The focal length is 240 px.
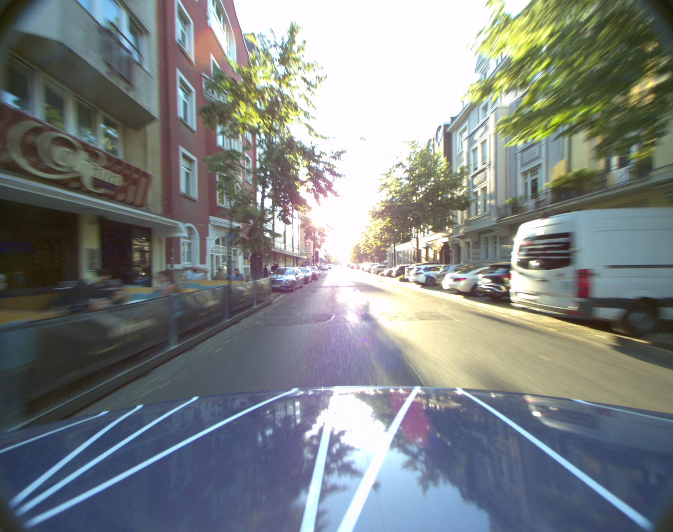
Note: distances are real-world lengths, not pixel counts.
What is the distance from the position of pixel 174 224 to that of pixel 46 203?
390 centimetres

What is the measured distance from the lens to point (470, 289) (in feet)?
35.1

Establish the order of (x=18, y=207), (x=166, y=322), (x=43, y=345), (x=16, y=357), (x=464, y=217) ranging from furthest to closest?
(x=464, y=217) → (x=18, y=207) → (x=166, y=322) → (x=43, y=345) → (x=16, y=357)

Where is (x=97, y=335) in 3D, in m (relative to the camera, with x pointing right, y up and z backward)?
(-2.72, -0.76, -2.68)

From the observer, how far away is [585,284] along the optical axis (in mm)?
4672

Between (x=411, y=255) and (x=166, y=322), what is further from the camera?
(x=411, y=255)

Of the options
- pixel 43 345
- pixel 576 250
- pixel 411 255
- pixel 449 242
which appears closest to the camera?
pixel 43 345

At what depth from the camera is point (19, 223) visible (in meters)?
6.90

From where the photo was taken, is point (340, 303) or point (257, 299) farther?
point (340, 303)

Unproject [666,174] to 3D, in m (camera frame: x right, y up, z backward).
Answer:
(11.28, 3.23, -8.12)

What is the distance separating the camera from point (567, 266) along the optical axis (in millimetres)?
4893

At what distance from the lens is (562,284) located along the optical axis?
4.98m

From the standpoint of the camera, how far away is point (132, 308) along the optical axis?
4578mm

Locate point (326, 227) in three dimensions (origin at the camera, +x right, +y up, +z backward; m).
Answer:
(-1.65, 5.72, -33.28)

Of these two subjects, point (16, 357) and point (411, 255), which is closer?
point (16, 357)

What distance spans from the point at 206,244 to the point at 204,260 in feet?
3.19

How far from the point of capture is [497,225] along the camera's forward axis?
55.2 feet

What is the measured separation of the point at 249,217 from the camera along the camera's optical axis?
875 cm

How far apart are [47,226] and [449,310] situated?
12924 millimetres

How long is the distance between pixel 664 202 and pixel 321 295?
47.1 ft

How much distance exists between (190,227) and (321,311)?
855 cm

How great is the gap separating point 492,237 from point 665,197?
10.5 metres

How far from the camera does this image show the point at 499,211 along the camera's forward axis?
16761 mm
